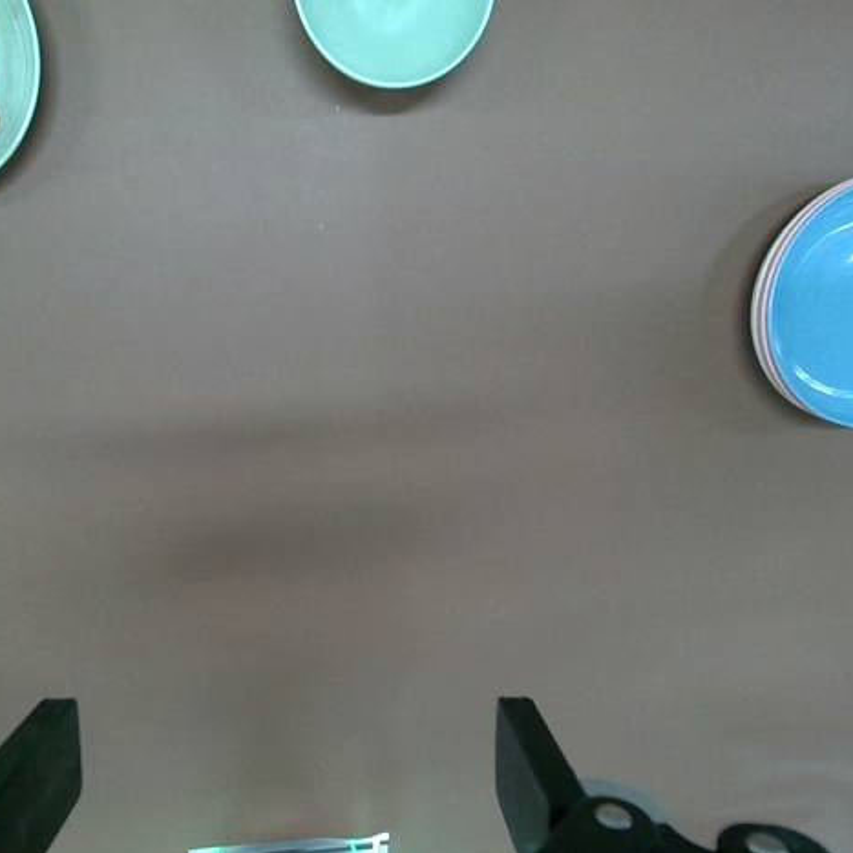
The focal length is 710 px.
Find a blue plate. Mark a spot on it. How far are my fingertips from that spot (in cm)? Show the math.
Where the fingertips would meet: at (290, 713), depth ~ 16.4 cm
Blue plate: at (852, 302), depth ~ 58.1 cm
Forward = object depth - fingertip depth = 58.1 - 16.4 = 41.7 cm
Right of the fingertips ~ 43.9 cm
Down from the fingertips ~ -18.1 cm
Total distance = sqrt(forward**2 + right**2 + down**2) = sqrt(41.7**2 + 43.9**2 + (-18.1)**2) = 63.2 cm
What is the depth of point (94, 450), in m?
0.572
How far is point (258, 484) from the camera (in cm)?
58.9
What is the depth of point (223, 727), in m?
0.645
